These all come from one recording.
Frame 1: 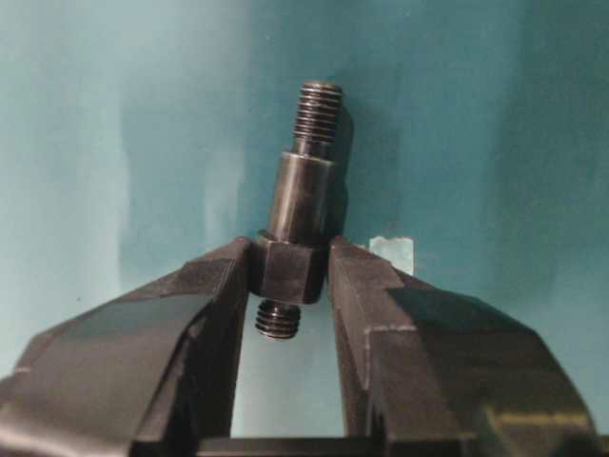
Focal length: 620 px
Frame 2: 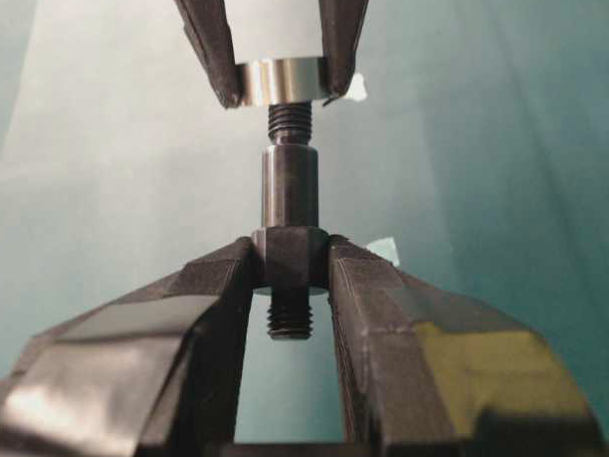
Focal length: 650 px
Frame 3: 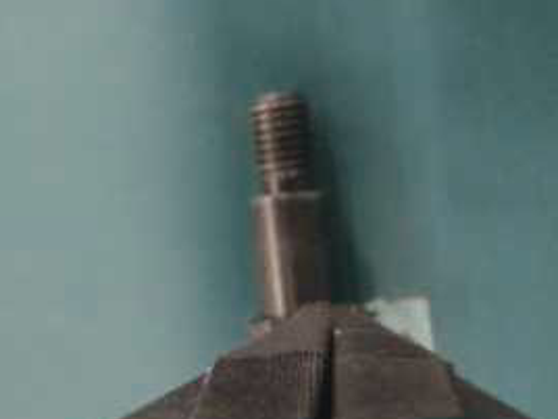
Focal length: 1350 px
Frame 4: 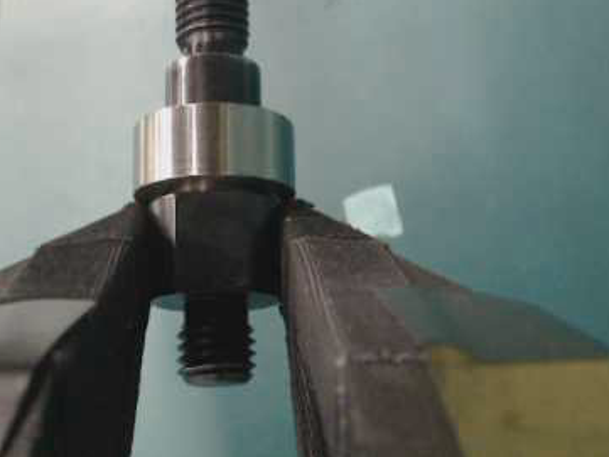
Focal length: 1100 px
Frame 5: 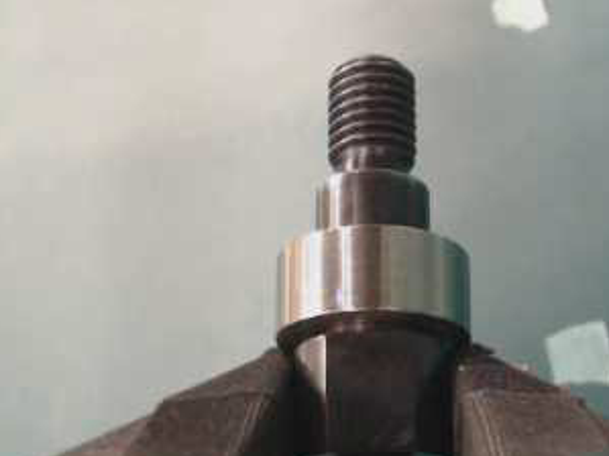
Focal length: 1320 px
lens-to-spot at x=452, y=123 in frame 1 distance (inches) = 5.2
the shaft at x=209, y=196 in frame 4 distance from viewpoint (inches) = 6.1
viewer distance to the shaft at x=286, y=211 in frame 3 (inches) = 10.0
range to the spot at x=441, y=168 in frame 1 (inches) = 5.4
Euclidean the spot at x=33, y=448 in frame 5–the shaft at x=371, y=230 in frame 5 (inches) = 4.8
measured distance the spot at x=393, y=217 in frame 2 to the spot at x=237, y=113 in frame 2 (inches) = 3.4
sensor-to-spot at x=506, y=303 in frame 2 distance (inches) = 8.7
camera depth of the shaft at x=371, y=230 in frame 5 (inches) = 6.2
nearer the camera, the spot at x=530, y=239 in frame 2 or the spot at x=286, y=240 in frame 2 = spot at x=286, y=240 in frame 2
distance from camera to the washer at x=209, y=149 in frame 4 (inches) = 6.2
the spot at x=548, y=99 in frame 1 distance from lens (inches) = 5.2
